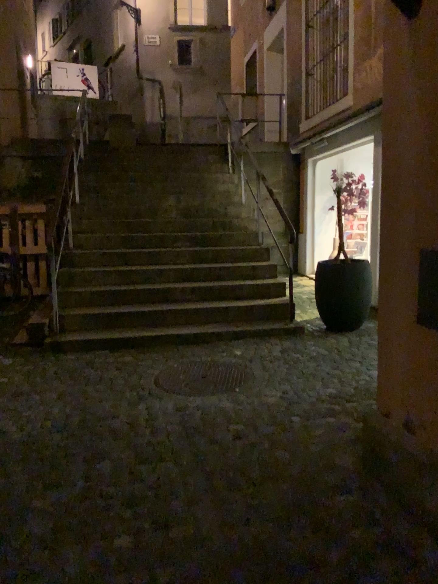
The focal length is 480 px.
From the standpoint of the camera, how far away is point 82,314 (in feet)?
15.3

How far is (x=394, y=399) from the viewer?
6.72ft

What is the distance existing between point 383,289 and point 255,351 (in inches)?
85.9

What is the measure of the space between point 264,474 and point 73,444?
1.04 m

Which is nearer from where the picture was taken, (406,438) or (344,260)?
(406,438)

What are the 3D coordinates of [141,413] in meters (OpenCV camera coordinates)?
(-0.47, 0.78, 2.96)

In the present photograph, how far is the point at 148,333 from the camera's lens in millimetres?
4496

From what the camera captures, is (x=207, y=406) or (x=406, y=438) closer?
(x=406, y=438)

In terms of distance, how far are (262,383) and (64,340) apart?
1927mm

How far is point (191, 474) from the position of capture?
2.29m

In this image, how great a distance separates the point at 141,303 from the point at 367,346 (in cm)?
222

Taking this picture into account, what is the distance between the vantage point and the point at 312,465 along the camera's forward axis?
7.59 feet

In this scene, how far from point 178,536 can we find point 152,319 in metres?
2.94

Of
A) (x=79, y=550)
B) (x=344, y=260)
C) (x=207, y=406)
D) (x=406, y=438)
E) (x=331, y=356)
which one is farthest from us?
(x=344, y=260)

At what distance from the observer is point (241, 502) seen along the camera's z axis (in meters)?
2.08

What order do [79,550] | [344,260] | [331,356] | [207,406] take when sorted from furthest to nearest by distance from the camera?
[344,260] > [331,356] > [207,406] > [79,550]

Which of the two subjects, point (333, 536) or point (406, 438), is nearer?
point (333, 536)

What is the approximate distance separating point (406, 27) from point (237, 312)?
3.29 metres

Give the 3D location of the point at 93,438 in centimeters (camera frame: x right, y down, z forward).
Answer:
(-68, 84, 264)

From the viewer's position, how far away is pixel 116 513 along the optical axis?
6.61 ft

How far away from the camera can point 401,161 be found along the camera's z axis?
191cm

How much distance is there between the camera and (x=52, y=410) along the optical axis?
299 cm

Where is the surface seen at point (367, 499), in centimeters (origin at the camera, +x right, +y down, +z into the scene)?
(64, 91, 206)
